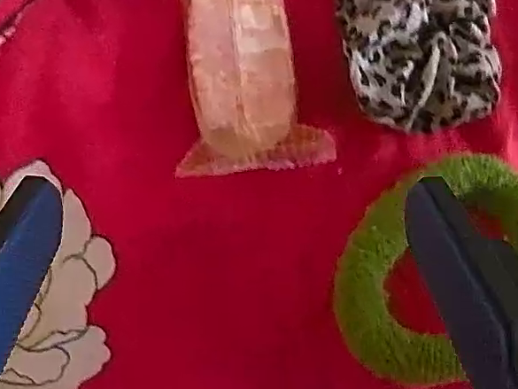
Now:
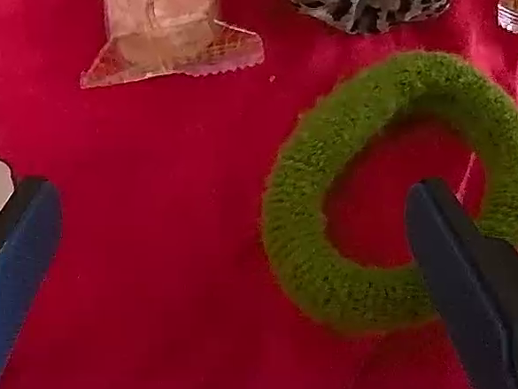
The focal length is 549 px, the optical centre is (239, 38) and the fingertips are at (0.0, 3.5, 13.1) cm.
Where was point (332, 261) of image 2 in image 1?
[393, 330]
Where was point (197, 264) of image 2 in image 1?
[276, 329]
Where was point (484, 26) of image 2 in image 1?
out of view
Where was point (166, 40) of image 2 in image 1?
[254, 139]
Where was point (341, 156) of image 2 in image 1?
[402, 244]
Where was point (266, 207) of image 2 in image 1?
[338, 285]
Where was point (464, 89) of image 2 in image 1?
[502, 187]
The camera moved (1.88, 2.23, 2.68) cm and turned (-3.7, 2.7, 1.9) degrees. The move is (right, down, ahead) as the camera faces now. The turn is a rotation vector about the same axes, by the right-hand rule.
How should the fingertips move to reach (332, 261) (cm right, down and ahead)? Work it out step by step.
Same point in image 1: (393, 330)
Lens distortion: too large to triangulate
Estimated depth ≈ 12.0 cm
Right of the camera ≈ 2.2 cm
Down from the camera ≈ 5.2 cm
Offset = (right, down, depth) − fingertips = (2.2, 5.2, 12.0) − (0.0, 3.5, 13.1) = (2.2, 1.7, -1.1) cm
Would closing now pinch that exact spot? maybe
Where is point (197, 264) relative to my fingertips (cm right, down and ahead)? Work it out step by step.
Same point in image 1: (276, 329)
Lens distortion: too large to triangulate
Estimated depth ≈ 14.0 cm
Right of the camera ≈ -1.1 cm
Down from the camera ≈ 6.1 cm
Offset = (right, down, depth) − fingertips = (-1.1, 6.1, 14.0) − (0.0, 3.5, 13.1) = (-1.1, 2.6, 0.9) cm
Would closing now pinch that exact spot? no
